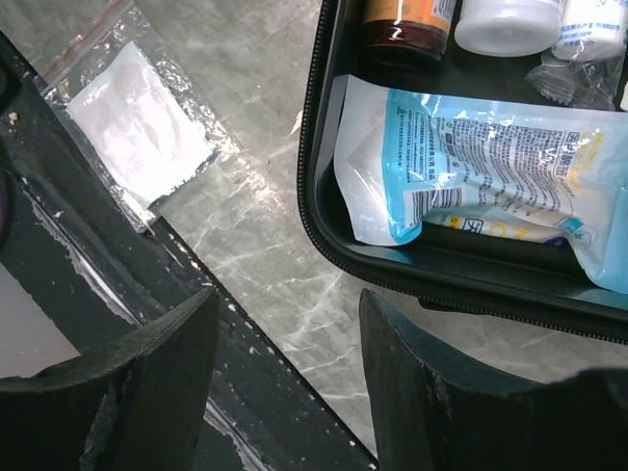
[INFO] lateral correction for the white bottle at column 501, row 28: right
